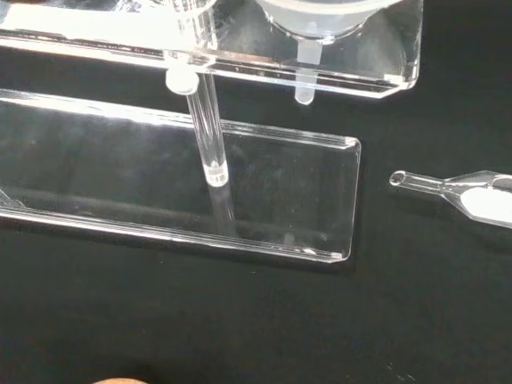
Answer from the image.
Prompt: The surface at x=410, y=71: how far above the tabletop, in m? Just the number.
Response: 0.184

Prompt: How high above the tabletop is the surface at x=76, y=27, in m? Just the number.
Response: 0.180

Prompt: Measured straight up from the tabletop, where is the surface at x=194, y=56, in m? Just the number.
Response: 0.177

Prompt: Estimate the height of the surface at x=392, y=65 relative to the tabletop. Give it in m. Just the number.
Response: 0.184

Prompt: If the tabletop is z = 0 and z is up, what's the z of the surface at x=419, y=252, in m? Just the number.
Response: 0.000

